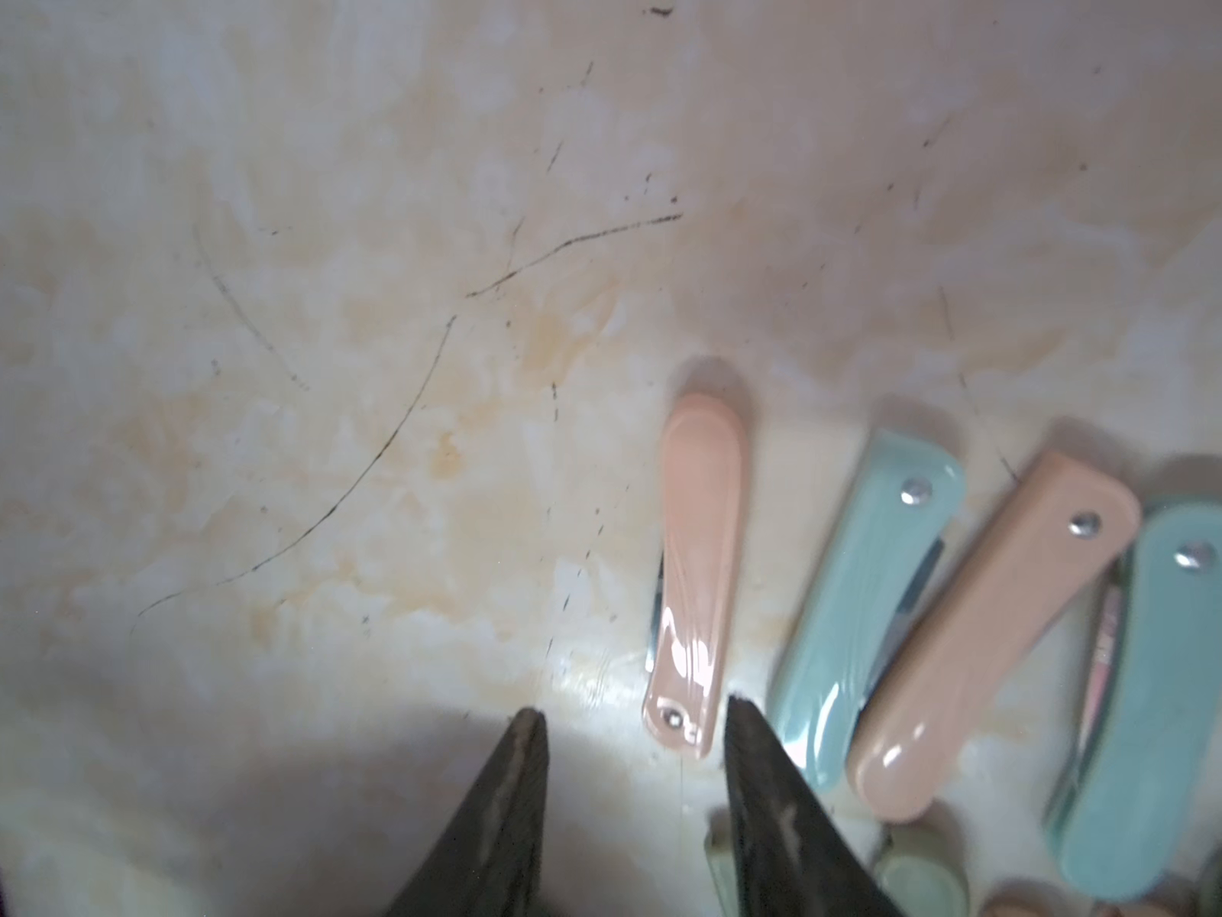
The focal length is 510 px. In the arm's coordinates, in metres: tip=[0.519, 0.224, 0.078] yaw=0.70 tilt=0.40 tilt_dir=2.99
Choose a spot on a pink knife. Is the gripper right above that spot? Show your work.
Pink knife: at (698, 555)
Spot straight below the gripper: (693, 607)
Gap right in the image ~ 0.002 m
Gap up in the image ~ 0.015 m
Image right, in the arm's axes = (cos(yaw), sin(yaw)) = (cos(0.70), sin(0.70)) = (0.765, 0.644)
Image up, in the arm's axes = (-sin(yaw), cos(yaw)) = (-0.644, 0.765)
Move = gap right * image right + gap up * image up = 0.002 * (0.765, 0.644) + 0.015 * (-0.644, 0.765) = (-0.008, 0.013) m
Target = tip + move = (0.519, 0.224) + (-0.008, 0.013) = (0.511, 0.237) m
Distance to move = sqrt((-0.008)**2 + 0.013**2) = 0.015 m
Lined up (within 0.02 m)? 0.015 < 0.02, so yes
